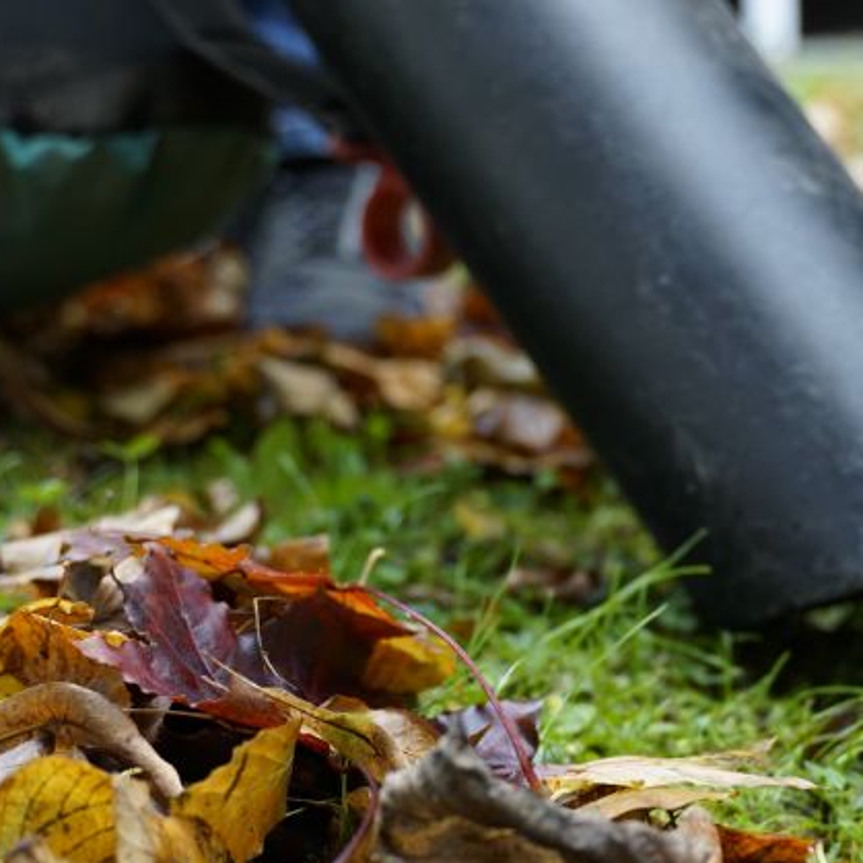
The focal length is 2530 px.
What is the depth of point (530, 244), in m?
0.749
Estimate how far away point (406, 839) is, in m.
0.518
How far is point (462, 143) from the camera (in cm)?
75.1
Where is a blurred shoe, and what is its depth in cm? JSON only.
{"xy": [320, 254], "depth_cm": 115.8}
